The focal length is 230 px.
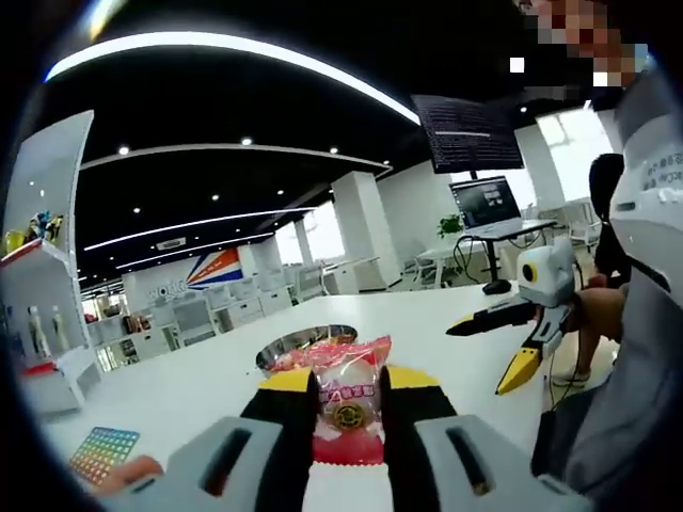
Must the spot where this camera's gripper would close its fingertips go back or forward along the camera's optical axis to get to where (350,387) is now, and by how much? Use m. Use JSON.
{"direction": "back", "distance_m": 0.029}

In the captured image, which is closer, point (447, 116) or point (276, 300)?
point (447, 116)

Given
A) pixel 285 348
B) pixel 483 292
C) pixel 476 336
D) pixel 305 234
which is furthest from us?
pixel 305 234

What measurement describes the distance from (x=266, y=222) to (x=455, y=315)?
611.9 cm

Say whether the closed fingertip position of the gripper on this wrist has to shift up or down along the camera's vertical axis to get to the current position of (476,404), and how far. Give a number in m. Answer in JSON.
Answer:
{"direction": "down", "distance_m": 0.146}

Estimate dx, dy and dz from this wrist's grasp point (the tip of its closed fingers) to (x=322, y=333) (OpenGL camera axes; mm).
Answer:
(-56, -111, -353)

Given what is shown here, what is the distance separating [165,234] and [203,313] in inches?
168.52

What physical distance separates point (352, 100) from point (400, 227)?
3.460 meters

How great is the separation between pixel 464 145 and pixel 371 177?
14.193ft

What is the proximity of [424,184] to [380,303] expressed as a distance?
4673 millimetres

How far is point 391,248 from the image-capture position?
190.05 inches

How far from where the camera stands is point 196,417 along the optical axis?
11.24 inches

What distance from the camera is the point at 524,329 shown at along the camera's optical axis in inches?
13.41

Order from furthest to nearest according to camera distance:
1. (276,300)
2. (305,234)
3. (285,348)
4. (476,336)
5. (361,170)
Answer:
(305,234)
(361,170)
(276,300)
(285,348)
(476,336)

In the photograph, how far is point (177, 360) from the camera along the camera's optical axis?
2.050ft

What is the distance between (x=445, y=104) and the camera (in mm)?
740

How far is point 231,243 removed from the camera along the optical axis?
6.020 m

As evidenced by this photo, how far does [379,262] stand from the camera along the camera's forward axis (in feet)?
14.649

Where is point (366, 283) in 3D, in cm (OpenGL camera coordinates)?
(34.2, -45.7, -445.8)

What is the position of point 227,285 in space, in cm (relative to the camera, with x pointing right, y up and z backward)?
(-132.3, -27.4, -219.1)

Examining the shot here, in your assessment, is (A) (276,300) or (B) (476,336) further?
(A) (276,300)

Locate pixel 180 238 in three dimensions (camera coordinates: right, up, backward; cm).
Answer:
(-468.0, 60.6, -495.5)

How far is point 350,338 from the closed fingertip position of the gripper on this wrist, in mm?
315

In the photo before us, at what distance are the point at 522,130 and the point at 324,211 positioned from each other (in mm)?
5314

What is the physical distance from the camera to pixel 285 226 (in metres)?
6.006

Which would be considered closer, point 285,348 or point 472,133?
point 285,348

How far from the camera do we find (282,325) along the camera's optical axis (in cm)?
90.5
